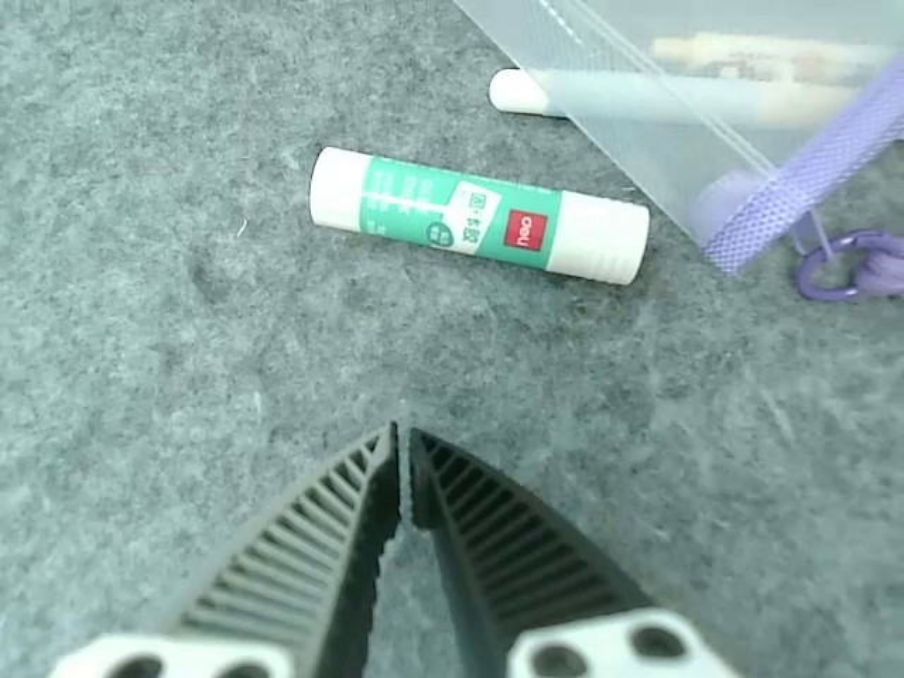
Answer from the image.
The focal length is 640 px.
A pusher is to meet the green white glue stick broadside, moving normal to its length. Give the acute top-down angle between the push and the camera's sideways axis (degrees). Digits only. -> 78
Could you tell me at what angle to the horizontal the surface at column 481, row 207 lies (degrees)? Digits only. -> 16
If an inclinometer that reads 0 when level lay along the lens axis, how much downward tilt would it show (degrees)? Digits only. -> 72
